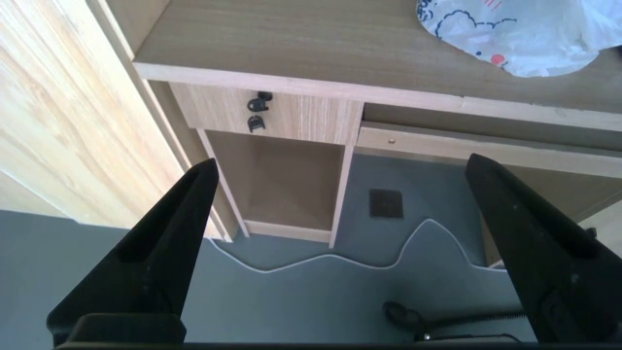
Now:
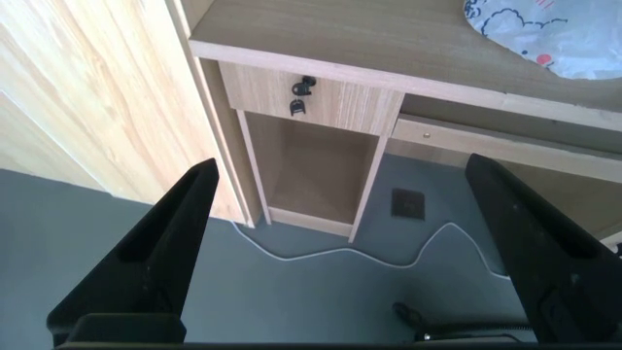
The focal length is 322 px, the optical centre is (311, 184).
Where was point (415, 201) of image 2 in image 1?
[392, 200]
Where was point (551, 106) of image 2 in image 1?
[508, 106]
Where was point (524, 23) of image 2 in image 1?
[476, 24]
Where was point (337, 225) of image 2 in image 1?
[316, 232]
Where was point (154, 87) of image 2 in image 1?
[103, 113]
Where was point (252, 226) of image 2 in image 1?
[229, 240]
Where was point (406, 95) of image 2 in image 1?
[365, 104]
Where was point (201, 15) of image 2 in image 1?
[145, 34]
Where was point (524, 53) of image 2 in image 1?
[478, 54]
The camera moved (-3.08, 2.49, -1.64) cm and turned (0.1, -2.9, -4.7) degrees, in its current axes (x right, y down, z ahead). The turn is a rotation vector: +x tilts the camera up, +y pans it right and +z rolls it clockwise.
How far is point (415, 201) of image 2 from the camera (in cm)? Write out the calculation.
Same point in image 1: (392, 200)
Lens distortion: small
Without the rotation = (392, 200) rotated by (-0.1, 2.9, 4.7) degrees = (408, 208)
Shift in x = 408 - 415 = -7 px, too small to triangulate
Estimated depth ~ 116.1 cm
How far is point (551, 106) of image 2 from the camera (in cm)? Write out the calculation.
Same point in image 1: (508, 106)
Lens distortion: small
Without the rotation = (508, 106) rotated by (-0.1, 2.9, 4.7) degrees = (537, 122)
Shift in y = 122 - 106 = 16 px
Pixels from centre = 122 - 184 = -62 px
Depth = (focal length * move down - pixels from centre * move ahead) / shift = (322 * 2.49 - (-62) * (-1.64)) / 16 = (801.78 - 101.68) / 16 = 700.1 / 16 = 43.8 cm
